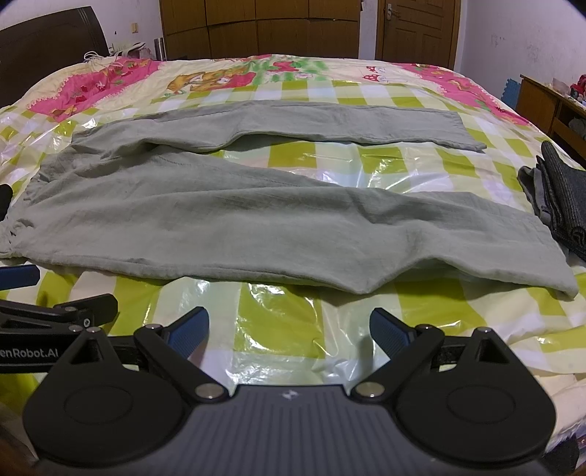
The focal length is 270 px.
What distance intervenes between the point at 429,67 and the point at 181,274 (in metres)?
1.50

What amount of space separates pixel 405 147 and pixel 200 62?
3.896ft

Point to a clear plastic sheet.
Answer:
(366,173)

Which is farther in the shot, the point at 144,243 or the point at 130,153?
the point at 130,153

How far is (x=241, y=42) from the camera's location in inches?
70.51

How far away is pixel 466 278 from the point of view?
0.17 meters

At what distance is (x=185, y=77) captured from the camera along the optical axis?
2.440 ft

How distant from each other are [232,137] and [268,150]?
49mm

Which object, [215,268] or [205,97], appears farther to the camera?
[205,97]

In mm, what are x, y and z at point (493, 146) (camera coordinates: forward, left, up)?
(351, -361, 171)

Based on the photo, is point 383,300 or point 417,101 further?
point 417,101

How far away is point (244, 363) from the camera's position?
143 millimetres

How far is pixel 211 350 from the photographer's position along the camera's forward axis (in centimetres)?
14.7

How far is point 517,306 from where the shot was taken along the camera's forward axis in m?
0.14

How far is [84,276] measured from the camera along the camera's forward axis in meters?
0.19

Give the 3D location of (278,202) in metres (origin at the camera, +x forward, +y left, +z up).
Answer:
(0.247, 0.008, 0.038)

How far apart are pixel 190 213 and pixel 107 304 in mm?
127

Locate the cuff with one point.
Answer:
(550, 278)

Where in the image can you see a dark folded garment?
(564,205)

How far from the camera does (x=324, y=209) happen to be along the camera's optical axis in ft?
0.80
